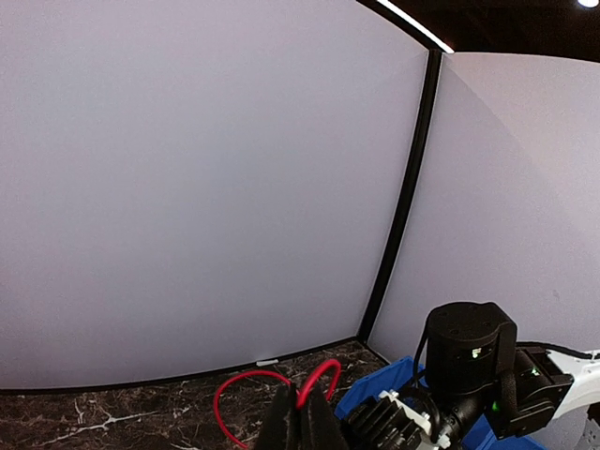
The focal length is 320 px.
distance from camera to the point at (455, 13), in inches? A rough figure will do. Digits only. 102
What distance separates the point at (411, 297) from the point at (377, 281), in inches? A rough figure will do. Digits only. 5
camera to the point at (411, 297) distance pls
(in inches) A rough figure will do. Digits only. 36
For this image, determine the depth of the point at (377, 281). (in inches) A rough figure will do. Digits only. 39
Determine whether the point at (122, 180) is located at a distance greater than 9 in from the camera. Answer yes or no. Yes.
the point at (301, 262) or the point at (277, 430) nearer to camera point at (277, 430)
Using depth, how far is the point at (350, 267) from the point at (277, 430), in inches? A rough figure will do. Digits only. 34
